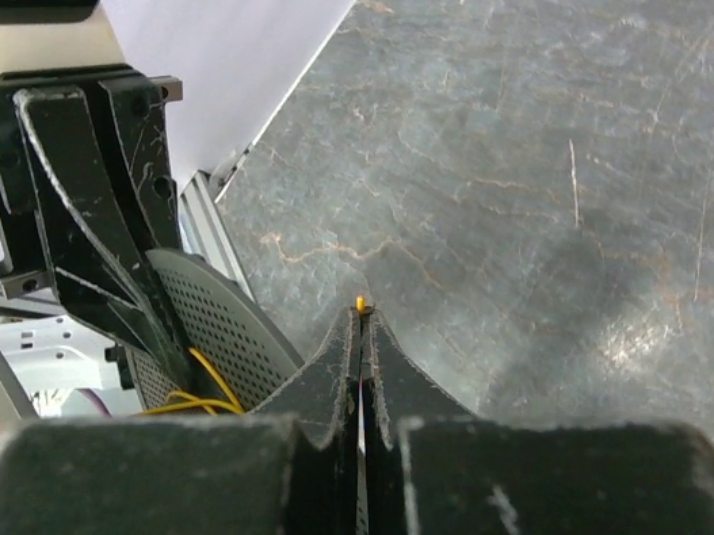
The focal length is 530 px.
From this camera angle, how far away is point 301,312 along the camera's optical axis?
543mm

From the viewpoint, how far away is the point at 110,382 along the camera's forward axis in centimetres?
45.7

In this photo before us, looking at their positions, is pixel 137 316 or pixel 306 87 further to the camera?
pixel 306 87

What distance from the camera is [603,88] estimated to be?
0.38 m

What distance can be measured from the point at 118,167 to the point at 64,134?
0.02 m

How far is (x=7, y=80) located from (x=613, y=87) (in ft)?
1.20

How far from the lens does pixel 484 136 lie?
44.0cm

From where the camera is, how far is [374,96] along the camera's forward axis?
1.789 feet

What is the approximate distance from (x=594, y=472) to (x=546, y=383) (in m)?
0.35

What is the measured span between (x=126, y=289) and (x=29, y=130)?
0.220 feet

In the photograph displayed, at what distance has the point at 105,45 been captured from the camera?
8.25 inches

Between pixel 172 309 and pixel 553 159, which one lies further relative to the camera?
pixel 553 159

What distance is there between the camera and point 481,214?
0.42 metres

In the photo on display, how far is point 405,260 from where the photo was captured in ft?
1.53

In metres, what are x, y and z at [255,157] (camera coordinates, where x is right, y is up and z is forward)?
(-0.128, 0.139, 0.671)

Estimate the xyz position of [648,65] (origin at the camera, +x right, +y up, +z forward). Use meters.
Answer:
(0.203, 0.141, 0.359)

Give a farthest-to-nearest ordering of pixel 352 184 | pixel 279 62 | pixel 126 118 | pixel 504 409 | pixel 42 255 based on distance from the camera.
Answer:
pixel 279 62 > pixel 352 184 > pixel 504 409 > pixel 42 255 > pixel 126 118

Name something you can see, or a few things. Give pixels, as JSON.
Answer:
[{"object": "long thin yellow wire", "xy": [362, 301]}]
